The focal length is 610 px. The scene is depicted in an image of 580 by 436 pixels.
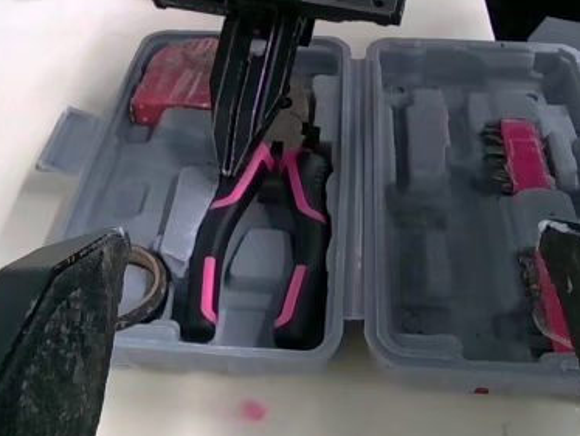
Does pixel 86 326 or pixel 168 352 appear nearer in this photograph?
pixel 86 326

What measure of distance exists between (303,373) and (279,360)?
0.035 feet

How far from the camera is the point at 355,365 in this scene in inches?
8.89

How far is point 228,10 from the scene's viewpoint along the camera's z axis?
253 millimetres

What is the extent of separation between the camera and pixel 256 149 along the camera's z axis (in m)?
0.270

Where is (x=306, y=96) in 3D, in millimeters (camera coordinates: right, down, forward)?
(8, -60, 300)

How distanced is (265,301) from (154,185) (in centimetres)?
7.5

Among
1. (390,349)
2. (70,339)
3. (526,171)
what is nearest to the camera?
(70,339)

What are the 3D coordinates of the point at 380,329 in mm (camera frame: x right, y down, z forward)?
(32, 39, 217)

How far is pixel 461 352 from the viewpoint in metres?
0.217

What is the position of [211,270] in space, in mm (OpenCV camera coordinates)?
(-30, 20, 233)

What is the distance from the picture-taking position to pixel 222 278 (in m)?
0.238

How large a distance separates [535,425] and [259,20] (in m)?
0.186

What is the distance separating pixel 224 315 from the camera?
0.232 metres

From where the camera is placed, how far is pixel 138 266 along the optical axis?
0.239 meters

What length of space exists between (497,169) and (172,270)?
15.1cm

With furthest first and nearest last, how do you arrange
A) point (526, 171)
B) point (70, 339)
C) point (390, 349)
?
point (526, 171) > point (390, 349) > point (70, 339)

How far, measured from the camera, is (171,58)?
1.059 ft

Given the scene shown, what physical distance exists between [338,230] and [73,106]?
6.86 inches

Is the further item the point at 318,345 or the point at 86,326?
the point at 318,345

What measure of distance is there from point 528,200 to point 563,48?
11.4cm

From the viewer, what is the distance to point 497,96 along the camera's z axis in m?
0.304
